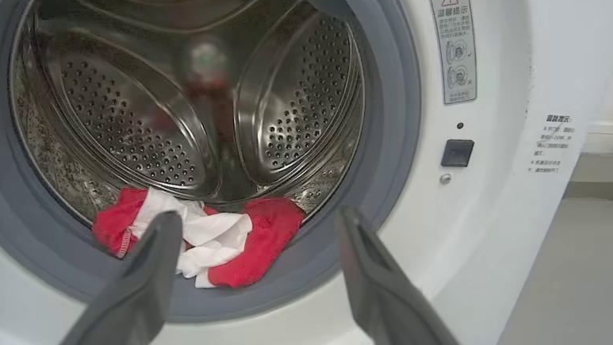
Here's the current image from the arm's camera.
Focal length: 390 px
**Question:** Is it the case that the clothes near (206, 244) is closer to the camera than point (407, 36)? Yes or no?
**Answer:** no

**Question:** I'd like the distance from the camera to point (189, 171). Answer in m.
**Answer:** approximately 0.627 meters

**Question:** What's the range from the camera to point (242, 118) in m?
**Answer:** approximately 0.608 meters

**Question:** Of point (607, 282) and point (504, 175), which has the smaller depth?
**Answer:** point (504, 175)

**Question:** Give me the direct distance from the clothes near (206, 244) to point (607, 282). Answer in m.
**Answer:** approximately 0.949 meters

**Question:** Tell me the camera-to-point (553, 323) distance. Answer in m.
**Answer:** approximately 0.780 meters

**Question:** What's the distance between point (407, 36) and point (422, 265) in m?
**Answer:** approximately 0.193 meters

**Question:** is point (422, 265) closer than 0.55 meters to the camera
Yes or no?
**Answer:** yes

